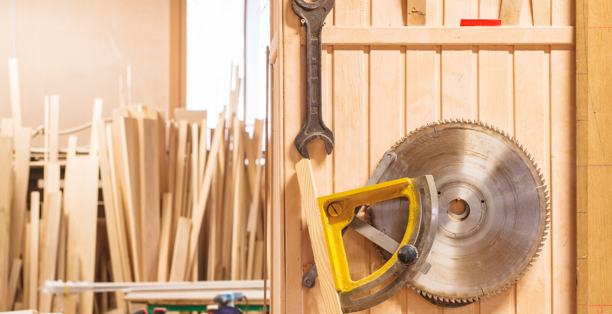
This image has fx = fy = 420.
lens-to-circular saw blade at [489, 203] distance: 27.5 inches
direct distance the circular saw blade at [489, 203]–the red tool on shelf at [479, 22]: 11.9 inches
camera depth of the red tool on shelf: 27.8 inches
